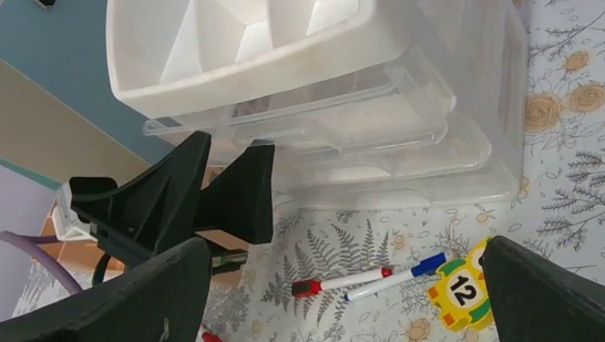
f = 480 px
depth excess of the surface at (334,188) over the surface at (288,92) ... 14.3 centimeters.
which farther the surface at (306,268) vs the surface at (102,292) ... The surface at (306,268).
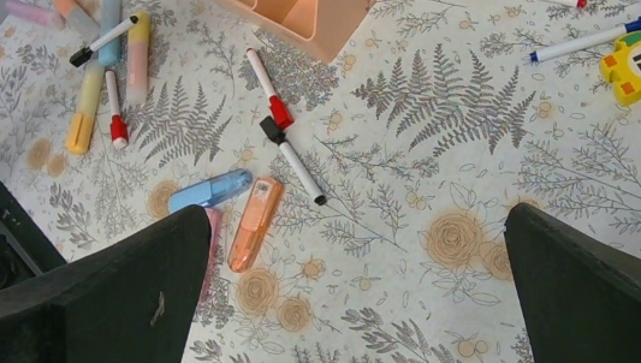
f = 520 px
depth excess of the surface at (161,144) over the surface at (399,315) ... 16.3 centimeters.
which farther the surface at (37,287) vs the surface at (637,28) ... The surface at (637,28).
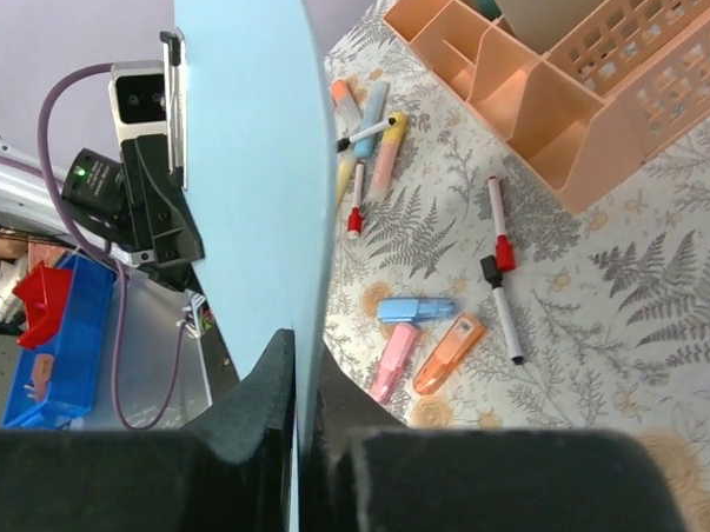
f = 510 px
depth excess of the surface at (588,59) over the surface at (626,387) ... 6.9 centimeters.
which farther the surface at (38,218) vs the surface at (251,410) ... The surface at (38,218).
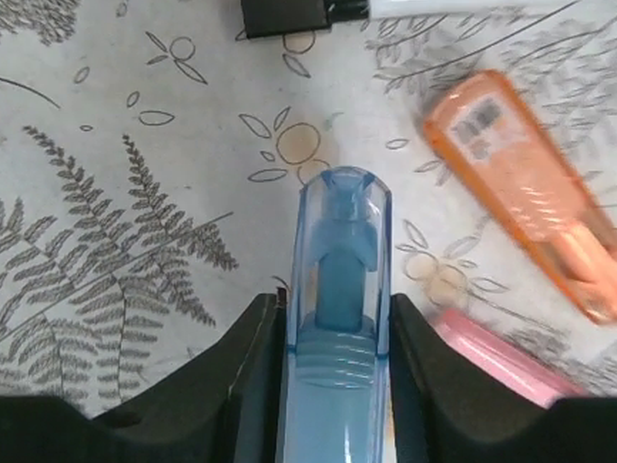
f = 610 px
depth excess of the surface at (67,56) over the surface at (156,418) ... 10.1 centimeters.
